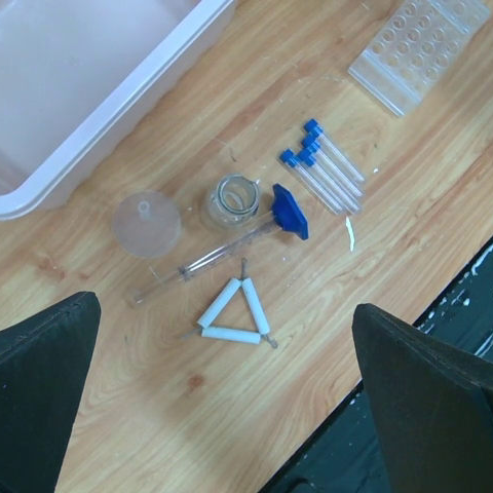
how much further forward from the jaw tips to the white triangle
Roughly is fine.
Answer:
5 inches.
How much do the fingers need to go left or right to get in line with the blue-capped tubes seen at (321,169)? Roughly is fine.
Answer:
4 inches right.
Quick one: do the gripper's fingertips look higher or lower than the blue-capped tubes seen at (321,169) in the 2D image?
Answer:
Lower.
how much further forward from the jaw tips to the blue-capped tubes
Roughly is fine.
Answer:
11 inches.
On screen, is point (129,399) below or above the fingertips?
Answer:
Below.
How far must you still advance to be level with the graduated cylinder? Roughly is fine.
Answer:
7 inches.
